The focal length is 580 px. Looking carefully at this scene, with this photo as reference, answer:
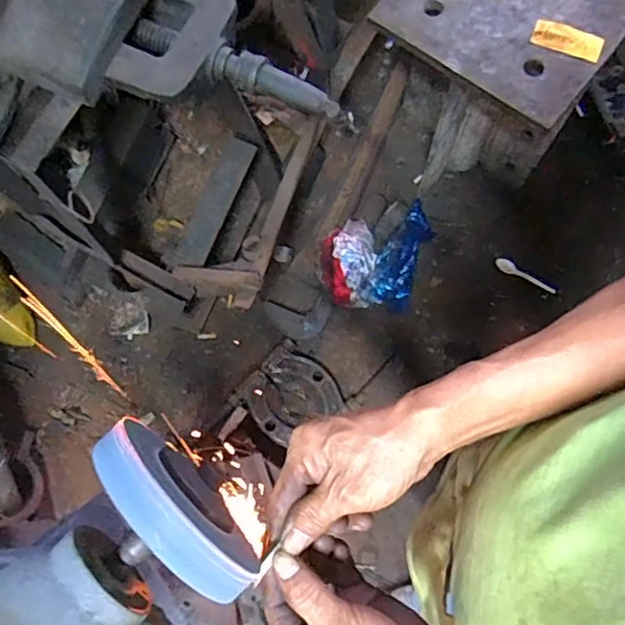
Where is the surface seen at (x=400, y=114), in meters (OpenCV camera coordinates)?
(0.217, -0.491, 1.425)

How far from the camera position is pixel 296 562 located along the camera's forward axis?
370 millimetres

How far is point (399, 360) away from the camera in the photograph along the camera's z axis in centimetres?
132.4

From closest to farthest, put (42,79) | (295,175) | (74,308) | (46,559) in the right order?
(46,559)
(42,79)
(295,175)
(74,308)

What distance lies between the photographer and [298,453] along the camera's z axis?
0.37 meters

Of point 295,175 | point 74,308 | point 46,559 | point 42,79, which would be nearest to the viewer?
point 46,559

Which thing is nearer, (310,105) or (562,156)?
(310,105)

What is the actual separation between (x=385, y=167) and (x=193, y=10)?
0.81 meters

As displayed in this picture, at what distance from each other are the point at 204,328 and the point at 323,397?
322mm

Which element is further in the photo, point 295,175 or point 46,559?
point 295,175

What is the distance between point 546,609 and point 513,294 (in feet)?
3.76

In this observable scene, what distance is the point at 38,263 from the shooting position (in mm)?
1393

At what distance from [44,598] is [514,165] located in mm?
1294

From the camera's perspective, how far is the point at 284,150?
1455 mm

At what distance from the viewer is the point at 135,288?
131.4 centimetres

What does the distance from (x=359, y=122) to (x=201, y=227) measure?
535mm

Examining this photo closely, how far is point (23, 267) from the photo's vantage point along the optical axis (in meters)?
1.38

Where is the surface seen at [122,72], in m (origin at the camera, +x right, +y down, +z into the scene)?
(-0.219, -0.277, 0.664)

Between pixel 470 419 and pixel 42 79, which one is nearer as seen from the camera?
pixel 470 419

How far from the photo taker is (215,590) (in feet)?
1.04

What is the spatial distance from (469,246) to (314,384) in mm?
498

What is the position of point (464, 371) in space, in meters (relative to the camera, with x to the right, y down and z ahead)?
(0.097, 0.038, 0.367)

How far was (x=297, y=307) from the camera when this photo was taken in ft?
4.38
